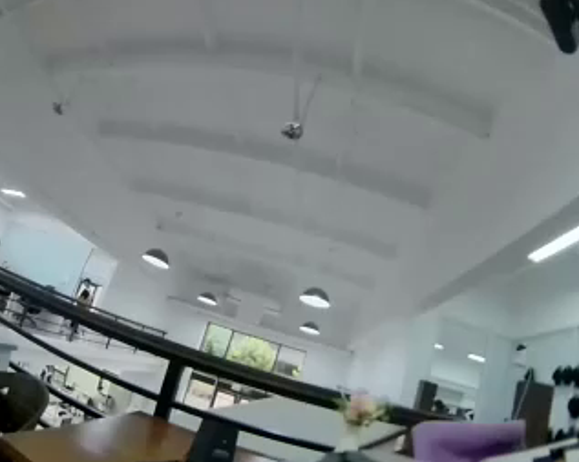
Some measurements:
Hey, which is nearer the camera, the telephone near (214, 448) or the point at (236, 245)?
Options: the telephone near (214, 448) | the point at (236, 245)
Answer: the telephone near (214, 448)
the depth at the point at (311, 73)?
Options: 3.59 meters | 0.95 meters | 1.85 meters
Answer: 3.59 meters
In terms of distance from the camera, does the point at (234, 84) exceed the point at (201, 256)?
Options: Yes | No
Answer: No
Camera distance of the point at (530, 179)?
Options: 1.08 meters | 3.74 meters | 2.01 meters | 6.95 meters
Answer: 2.01 meters
